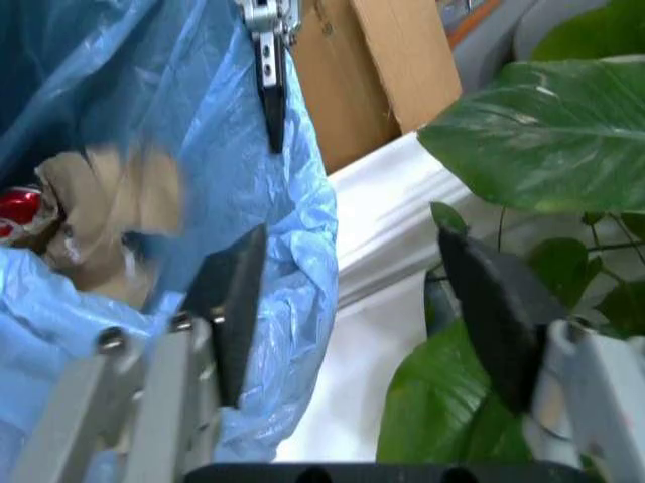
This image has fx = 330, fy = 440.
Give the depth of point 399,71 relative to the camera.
about 79.3 centimeters

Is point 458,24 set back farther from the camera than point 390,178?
yes

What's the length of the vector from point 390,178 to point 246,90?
about 58.6 centimeters

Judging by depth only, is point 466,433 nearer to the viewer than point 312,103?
yes

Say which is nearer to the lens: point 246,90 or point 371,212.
point 246,90

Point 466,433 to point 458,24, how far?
about 116.8 centimeters

